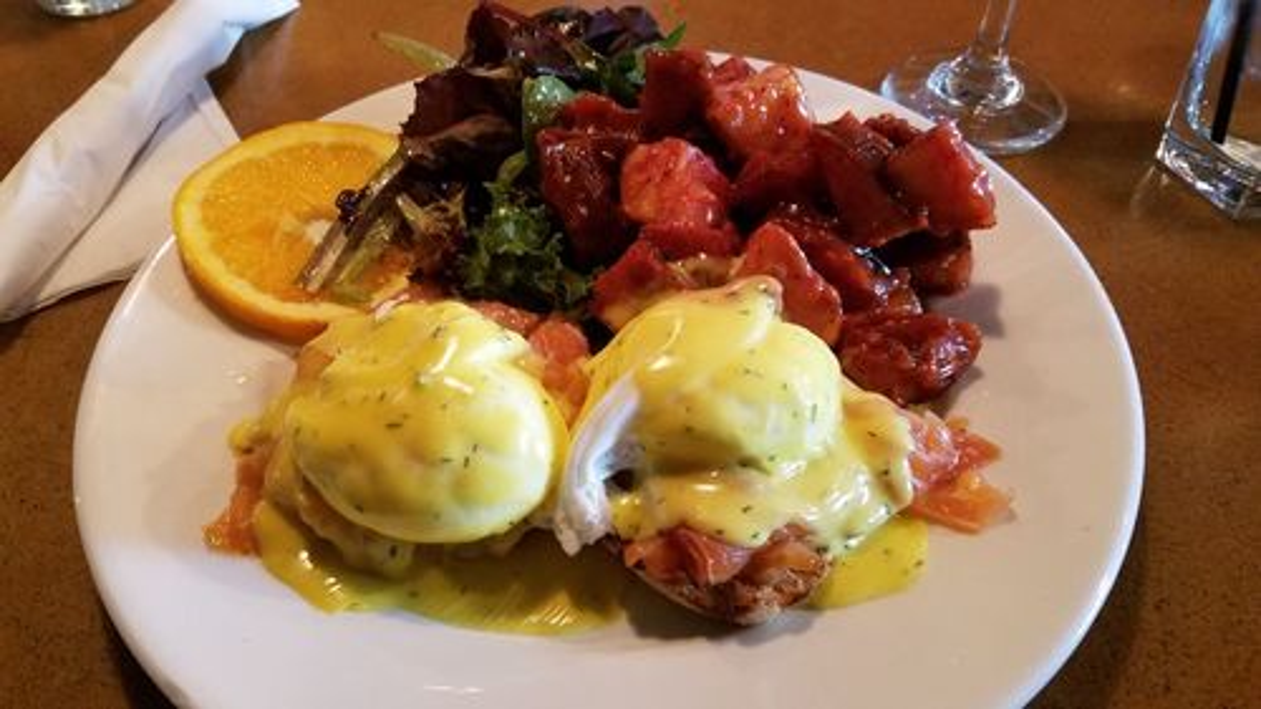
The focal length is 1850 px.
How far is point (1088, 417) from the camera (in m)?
0.477
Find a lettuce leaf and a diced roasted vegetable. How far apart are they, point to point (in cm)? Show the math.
Lettuce leaf: at (518, 251), depth ≈ 53.3 cm
Diced roasted vegetable: at (909, 354), depth ≈ 48.3 cm
Gap across the image ≈ 10.9 cm
Depth gap = 53.3 − 48.3 = 5.0 cm
Straight-line distance = √(gap across the image² + depth gap²) = √(10.9² + 5.0²) = 12.0 cm
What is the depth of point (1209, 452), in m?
0.518
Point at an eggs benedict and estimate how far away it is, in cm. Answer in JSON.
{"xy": [730, 455], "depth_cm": 43.8}
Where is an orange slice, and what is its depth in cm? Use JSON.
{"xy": [271, 220], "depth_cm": 55.2}
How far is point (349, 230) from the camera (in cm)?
55.4
